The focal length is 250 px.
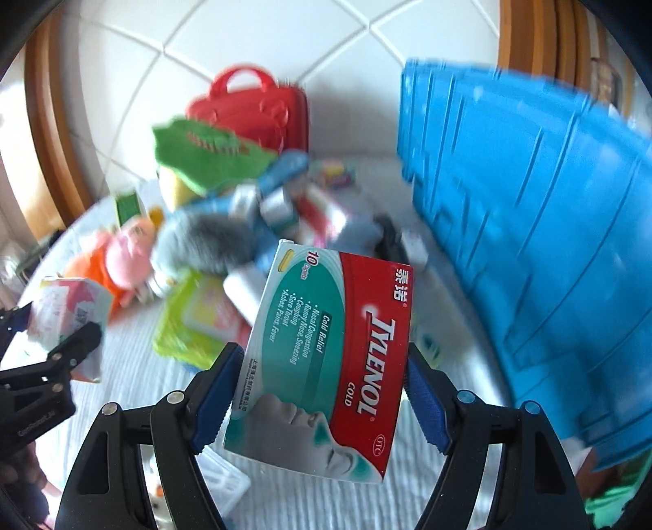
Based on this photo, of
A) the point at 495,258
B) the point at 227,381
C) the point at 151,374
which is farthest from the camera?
the point at 151,374

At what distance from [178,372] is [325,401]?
0.809ft

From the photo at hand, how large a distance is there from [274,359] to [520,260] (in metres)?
0.204

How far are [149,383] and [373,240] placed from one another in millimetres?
372

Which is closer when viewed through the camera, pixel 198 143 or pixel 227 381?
pixel 227 381

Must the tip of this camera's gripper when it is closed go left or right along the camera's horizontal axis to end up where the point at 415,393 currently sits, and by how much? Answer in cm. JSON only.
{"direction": "right", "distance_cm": 3.7}

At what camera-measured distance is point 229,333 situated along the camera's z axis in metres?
0.251

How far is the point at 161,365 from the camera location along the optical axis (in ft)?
0.848

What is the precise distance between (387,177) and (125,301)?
64.5 cm

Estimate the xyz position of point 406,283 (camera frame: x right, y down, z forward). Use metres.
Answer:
(0.041, 0.002, 0.116)

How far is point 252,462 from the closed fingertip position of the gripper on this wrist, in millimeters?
169

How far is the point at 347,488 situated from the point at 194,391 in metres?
0.199

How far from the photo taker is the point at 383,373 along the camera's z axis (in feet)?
0.320

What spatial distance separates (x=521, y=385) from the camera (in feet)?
0.616

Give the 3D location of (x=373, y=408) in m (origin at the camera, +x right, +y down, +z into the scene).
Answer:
(0.021, 0.052, 0.091)

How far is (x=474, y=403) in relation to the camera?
6.4 centimetres

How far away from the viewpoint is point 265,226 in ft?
1.095

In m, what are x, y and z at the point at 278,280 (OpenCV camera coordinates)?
(-0.020, 0.001, 0.116)

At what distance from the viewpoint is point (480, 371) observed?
241 millimetres

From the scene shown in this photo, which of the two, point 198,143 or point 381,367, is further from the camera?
point 198,143

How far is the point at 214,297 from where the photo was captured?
0.272 metres

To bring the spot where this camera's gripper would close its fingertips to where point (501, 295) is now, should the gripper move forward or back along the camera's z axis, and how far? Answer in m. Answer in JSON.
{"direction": "forward", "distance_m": 0.069}

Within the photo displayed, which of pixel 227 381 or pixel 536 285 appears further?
pixel 536 285

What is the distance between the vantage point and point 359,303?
0.365ft

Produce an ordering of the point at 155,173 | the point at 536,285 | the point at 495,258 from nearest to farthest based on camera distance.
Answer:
1. the point at 536,285
2. the point at 495,258
3. the point at 155,173

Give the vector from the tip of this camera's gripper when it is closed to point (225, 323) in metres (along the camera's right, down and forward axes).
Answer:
(-0.104, 0.011, 0.126)

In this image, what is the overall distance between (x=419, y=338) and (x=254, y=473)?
8.38 inches
